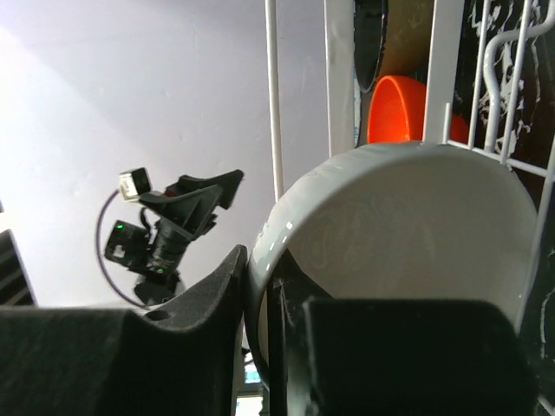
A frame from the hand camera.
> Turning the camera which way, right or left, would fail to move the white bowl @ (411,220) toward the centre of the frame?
Left.
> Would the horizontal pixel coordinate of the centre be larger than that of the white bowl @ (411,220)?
No.
